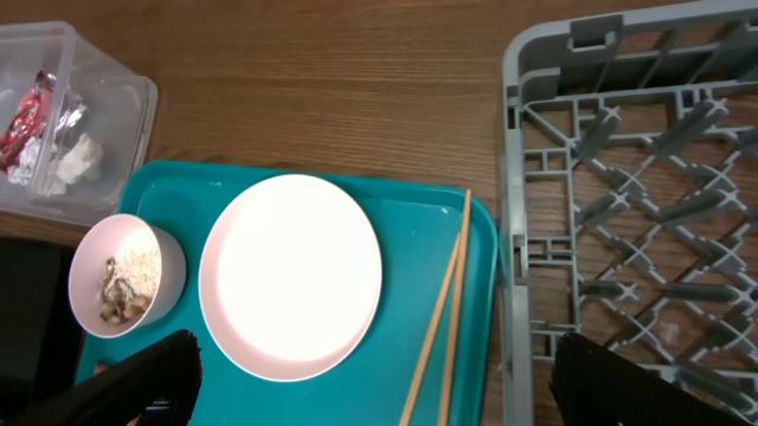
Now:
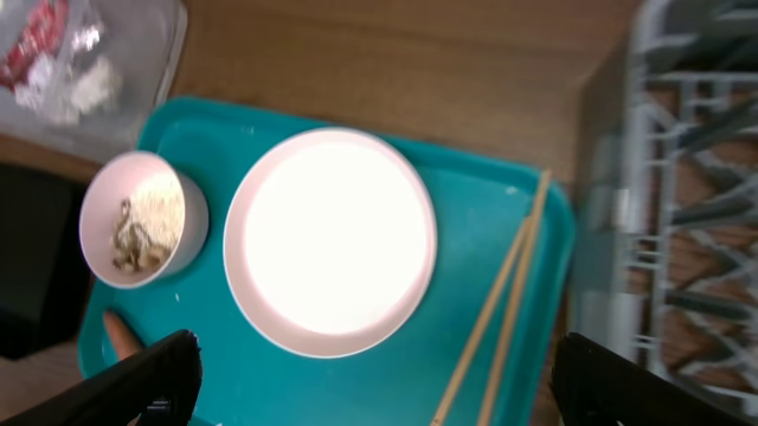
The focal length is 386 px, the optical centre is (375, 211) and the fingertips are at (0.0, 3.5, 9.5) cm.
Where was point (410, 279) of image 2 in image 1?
[364, 300]
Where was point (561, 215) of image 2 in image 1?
[489, 227]
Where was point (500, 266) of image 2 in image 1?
[442, 279]
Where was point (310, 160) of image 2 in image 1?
[270, 204]
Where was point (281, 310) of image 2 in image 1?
[255, 343]
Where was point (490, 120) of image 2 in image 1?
[421, 151]
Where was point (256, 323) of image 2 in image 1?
[233, 358]
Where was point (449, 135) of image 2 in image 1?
[388, 168]
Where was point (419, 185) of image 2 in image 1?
[363, 215]
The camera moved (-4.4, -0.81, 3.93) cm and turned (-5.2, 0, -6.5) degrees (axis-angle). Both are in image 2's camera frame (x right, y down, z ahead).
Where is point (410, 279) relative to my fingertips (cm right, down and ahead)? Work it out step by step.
Match in image 1: (364, 300)
Lens distortion: small
Without the rotation = (364, 300) rotated by (5.2, 0, 6.5) degrees = (356, 262)
Shift in x = 356 - 410 = -54 px
Pixels from centre = 356 - 375 = -19 px
Depth = (focal length × move right - pixels from centre × move ahead) / shift = (386 × (-4.4) - (-19) × 3.93) / (-54) = (-1698.4 - (-74.67)) / (-54) = -1623.73 / (-54) = 30.1 cm
Right of the camera = (x - centre x) × depth / focal length = (410 - 375) × 30.1 / 386 = 2.7 cm
Down from the camera = (y - centre y) × depth / focal length = (279 - 211) × 30.1 / 386 = 5.3 cm
From the fingertips = (right, down, depth) - fingertips = (2.7, 5.3, 30.1) - (0.0, 3.5, 9.5) = (2.7, 1.8, 20.6) cm
Between the fingers? no
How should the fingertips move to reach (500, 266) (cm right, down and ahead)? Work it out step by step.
Match in image 1: (442, 279)
Lens distortion: small
Without the rotation = (442, 279) rotated by (5.2, 0, 6.5) degrees = (435, 250)
Shift in x = 435 - 500 = -65 px
Pixels from centre = 435 - 375 = 60 px
Depth = (focal length × move right - pixels from centre × move ahead) / shift = (386 × (-4.4) - 60 × 3.93) / (-65) = (-1698.4 - 235.8) / (-65) = -1934.2 / (-65) = 29.8 cm
Right of the camera = (x - centre x) × depth / focal length = (500 - 375) × 29.8 / 386 = 9.7 cm
Down from the camera = (y - centre y) × depth / focal length = (266 - 211) × 29.8 / 386 = 4.2 cm
From the fingertips = (right, down, depth) - fingertips = (9.7, 4.2, 29.8) - (0.0, 3.5, 9.5) = (9.7, 0.7, 20.3) cm
Between the fingers? no
